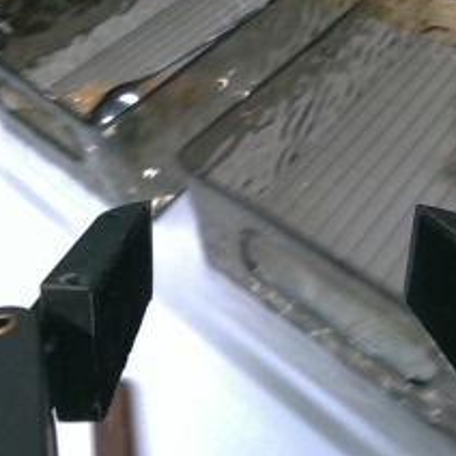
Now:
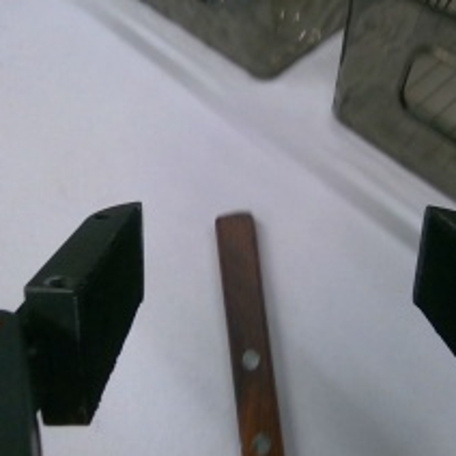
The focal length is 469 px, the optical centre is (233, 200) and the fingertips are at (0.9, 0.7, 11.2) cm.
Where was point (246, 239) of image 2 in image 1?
[115, 413]
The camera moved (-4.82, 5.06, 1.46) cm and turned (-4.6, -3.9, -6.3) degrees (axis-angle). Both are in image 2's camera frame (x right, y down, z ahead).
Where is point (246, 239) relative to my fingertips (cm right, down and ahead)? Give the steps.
Match in image 1: (115, 413)
Lens distortion: small
With the camera's turn undone = (115, 413) rotated by (4.6, 3.9, 6.3) degrees = (132, 355)
Disparity in y = 355 - 239 = 116 px
Pixels from centre = 355 - 200 = 155 px
Depth = (focal length * move down - pixels from centre * move ahead) / disparity = (469 * 5.06 - 155 * 1.46) / 116 = (2373.14 - 226.3) / 116 = 2146.84 / 116 = 18.5 cm
Right of the camera = (x - centre x) * depth / focal length = (246 - 233) * 18.5 / 469 = 0.5 cm
Down from the camera = (y - centre y) * depth / focal length = (239 - 200) * 18.5 / 469 = 1.5 cm
From the fingertips = (right, down, depth) - fingertips = (0.5, 1.5, 18.5) - (0.9, 0.7, 11.2) = (-0.4, 0.8, 7.3) cm
Would the fingertips close on that exact spot? no
